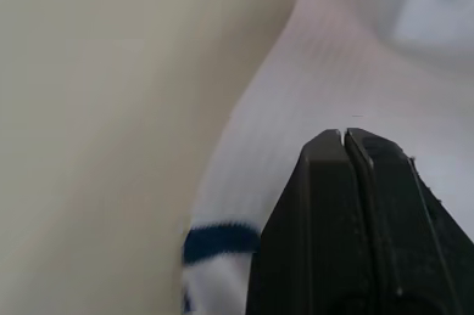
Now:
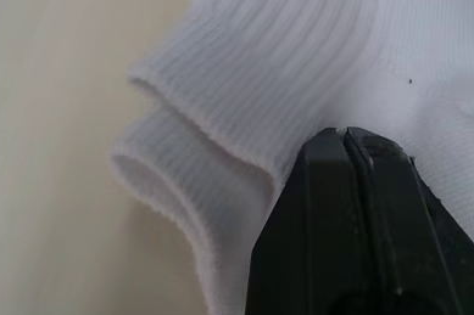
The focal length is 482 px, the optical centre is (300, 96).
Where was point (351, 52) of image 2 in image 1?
hidden
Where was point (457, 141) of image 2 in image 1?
hidden
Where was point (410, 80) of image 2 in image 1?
hidden
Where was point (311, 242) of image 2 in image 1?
on the gripper
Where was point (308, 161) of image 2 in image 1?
on the gripper
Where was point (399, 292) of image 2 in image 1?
on the gripper
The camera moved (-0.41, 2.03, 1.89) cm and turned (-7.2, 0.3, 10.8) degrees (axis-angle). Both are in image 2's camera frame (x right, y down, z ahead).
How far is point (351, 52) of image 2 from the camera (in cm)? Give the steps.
Match in image 1: hidden, so can't triangulate
Depth by eye ≈ 10.5 cm
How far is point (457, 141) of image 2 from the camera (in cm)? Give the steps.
Match in image 1: hidden, so can't triangulate
Depth by eye ≈ 9.9 cm
